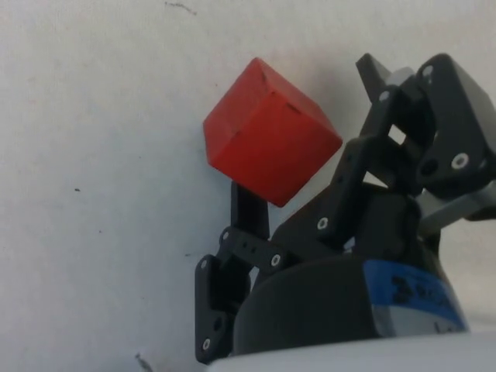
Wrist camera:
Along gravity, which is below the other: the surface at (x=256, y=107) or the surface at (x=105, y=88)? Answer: The surface at (x=105, y=88) is lower.
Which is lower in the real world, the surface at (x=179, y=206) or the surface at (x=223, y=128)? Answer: It's the surface at (x=179, y=206).
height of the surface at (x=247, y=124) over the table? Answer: Its height is 4.7cm.
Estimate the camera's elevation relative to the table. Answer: The camera is at 24.9cm.
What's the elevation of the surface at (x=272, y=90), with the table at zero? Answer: Its height is 4.3cm.
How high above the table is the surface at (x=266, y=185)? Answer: Its height is 4.8cm.
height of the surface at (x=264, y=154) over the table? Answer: Its height is 4.8cm.
